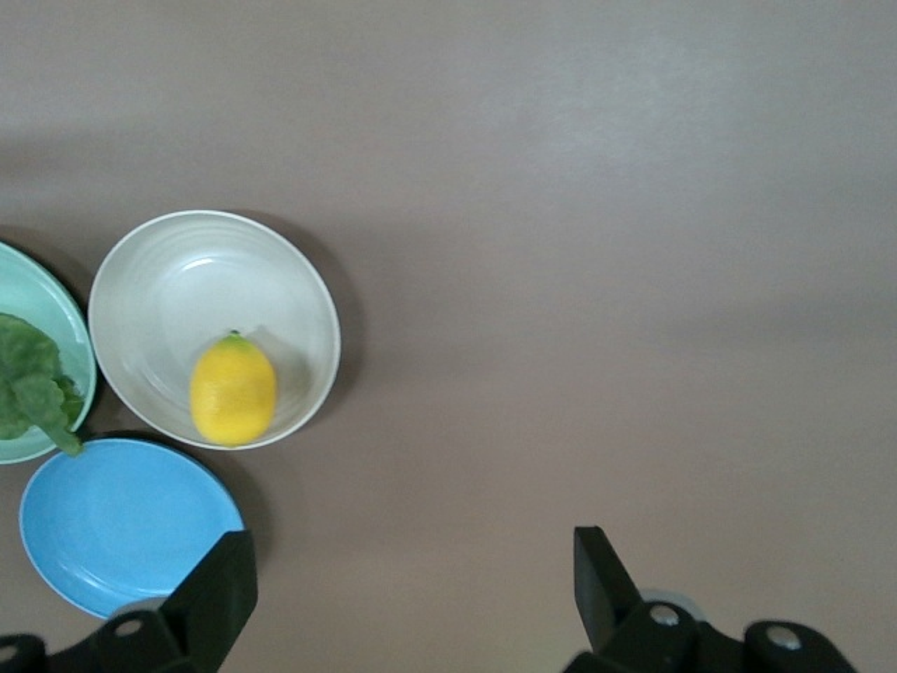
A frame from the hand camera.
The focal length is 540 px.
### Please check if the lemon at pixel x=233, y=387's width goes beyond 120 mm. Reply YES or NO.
NO

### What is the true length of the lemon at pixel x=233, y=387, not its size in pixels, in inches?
3.4 in

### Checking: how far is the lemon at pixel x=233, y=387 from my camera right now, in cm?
39.4 cm

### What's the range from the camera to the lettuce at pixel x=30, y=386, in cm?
43.2 cm

